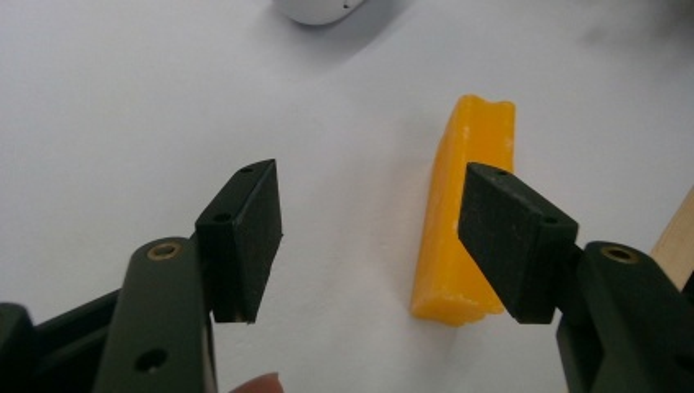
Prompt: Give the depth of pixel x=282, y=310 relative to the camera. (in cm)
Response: 19.8 centimetres.

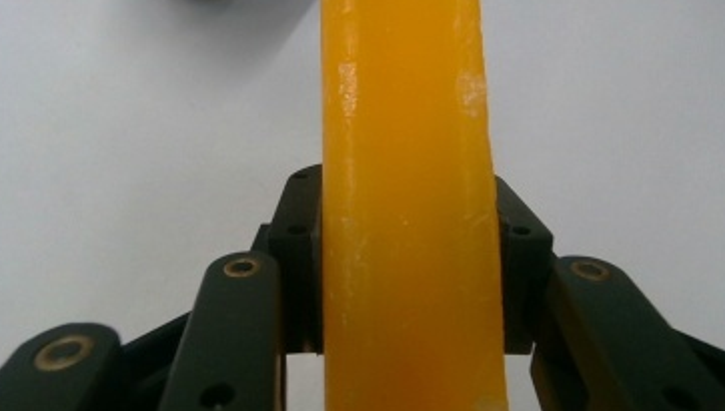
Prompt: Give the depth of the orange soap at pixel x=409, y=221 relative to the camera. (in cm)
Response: 7.7 centimetres.

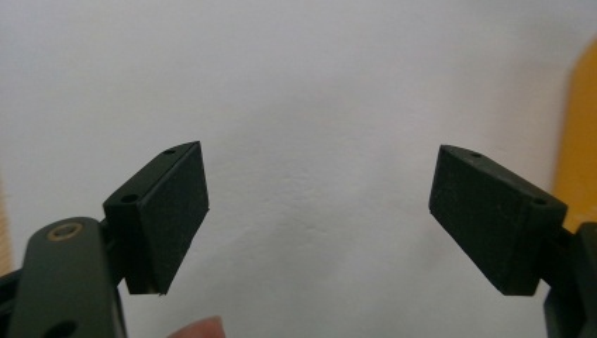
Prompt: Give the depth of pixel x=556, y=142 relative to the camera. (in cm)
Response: 14.5 centimetres.

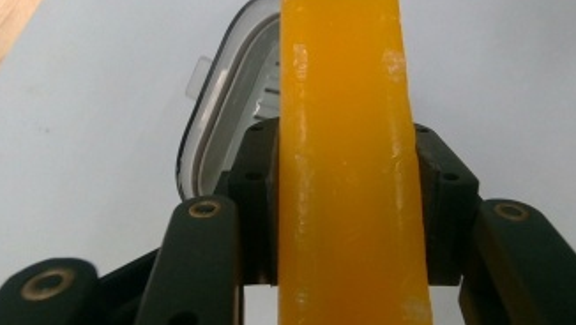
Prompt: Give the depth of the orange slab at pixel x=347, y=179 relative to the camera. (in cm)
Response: 8.7 centimetres.

